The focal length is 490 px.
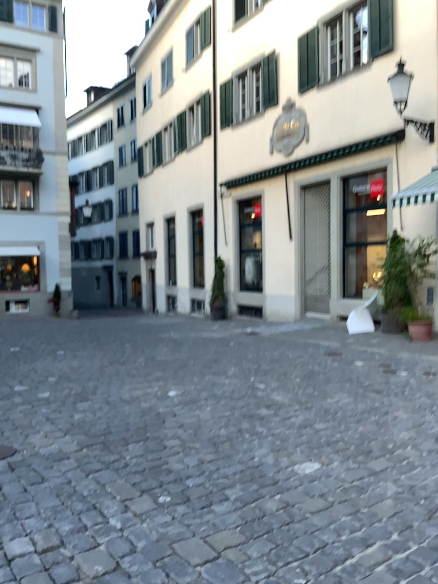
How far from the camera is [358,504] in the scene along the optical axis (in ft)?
8.88

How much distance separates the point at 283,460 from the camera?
329 cm

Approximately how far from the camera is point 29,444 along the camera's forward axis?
11.7ft

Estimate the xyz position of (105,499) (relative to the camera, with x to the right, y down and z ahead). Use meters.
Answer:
(-0.63, 1.19, 2.73)

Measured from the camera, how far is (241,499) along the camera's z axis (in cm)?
274

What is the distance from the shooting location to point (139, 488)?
9.44 ft

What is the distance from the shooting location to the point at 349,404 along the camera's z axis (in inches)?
181

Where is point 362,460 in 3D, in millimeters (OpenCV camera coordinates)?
(972, 1177, 3301)

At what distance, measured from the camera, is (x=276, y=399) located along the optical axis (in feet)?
15.7

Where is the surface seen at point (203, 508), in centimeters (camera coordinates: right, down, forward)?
(-8, 120, 264)

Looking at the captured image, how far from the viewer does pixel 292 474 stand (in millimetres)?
3078

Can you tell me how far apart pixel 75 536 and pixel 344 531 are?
131cm

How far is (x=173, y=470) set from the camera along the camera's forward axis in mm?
3143

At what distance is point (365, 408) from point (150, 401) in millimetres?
1998
